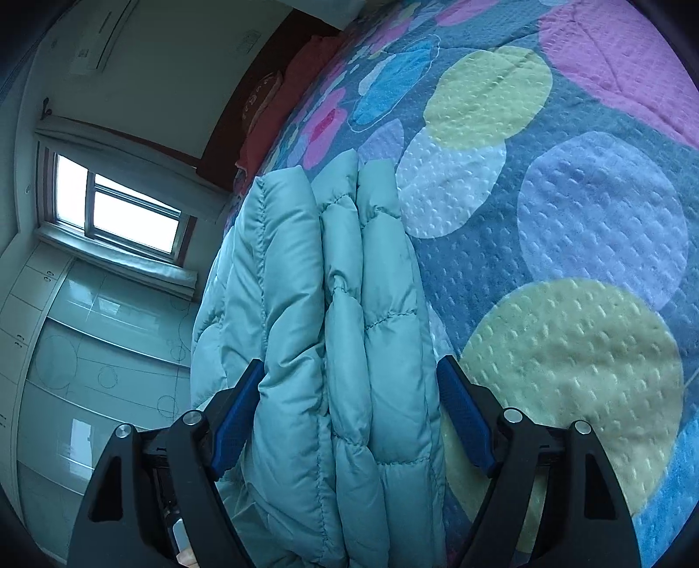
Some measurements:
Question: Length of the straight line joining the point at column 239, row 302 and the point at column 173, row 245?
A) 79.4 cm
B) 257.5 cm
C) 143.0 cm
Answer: B)

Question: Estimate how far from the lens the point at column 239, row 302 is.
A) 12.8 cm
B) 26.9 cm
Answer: A)

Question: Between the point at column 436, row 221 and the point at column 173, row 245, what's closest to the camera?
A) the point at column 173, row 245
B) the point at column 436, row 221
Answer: B)

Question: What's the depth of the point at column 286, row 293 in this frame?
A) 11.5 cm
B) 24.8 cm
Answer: A)

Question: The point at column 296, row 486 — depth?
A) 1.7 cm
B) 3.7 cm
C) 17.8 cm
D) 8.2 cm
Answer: D)

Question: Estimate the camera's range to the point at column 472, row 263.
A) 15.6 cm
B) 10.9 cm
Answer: B)

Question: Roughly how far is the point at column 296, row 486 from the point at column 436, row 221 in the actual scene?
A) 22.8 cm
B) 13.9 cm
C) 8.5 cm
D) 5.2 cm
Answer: B)

